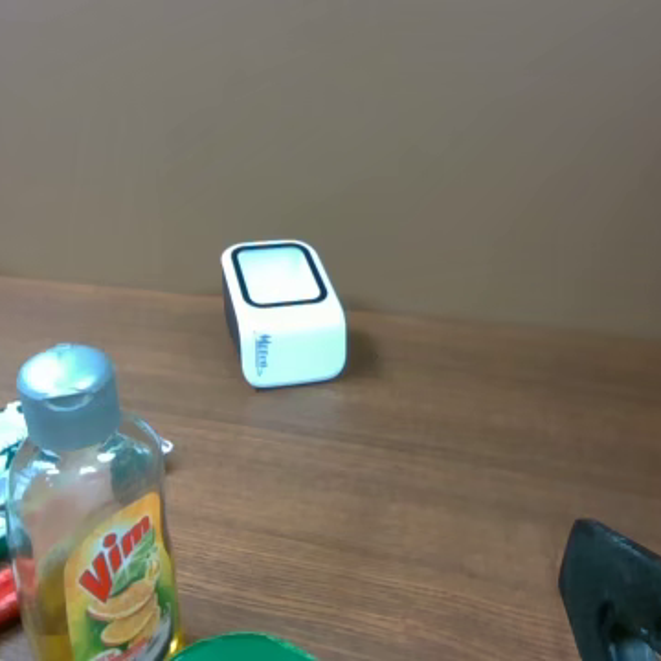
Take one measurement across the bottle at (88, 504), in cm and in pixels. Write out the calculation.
True size: about 5.2 cm
Endpoints: (9, 513), (162, 496)
Size in the image = sqrt((162 - 9)^2 + (513 - 496)^2) = 154 px
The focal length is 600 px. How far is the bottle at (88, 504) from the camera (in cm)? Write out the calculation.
Distance from the camera = focal length * true size / size in the image = 600 * 5.2 / 154 = 20.3 cm
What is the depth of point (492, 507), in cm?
37.0
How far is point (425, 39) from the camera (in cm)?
51.0
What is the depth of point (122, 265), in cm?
68.6
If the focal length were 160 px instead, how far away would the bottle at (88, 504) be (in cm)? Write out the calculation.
Distance from the camera = focal length * true size / size in the image = 160 * 5.2 / 154 = 5.4 cm
